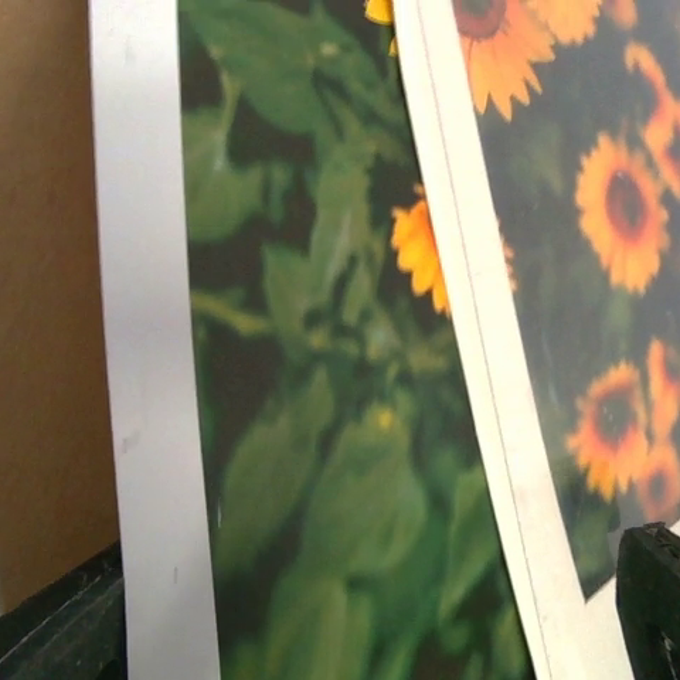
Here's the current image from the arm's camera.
Q1. Work out how far the gripper fingertips are from the brown backing board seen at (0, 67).
A1. 10.1 centimetres

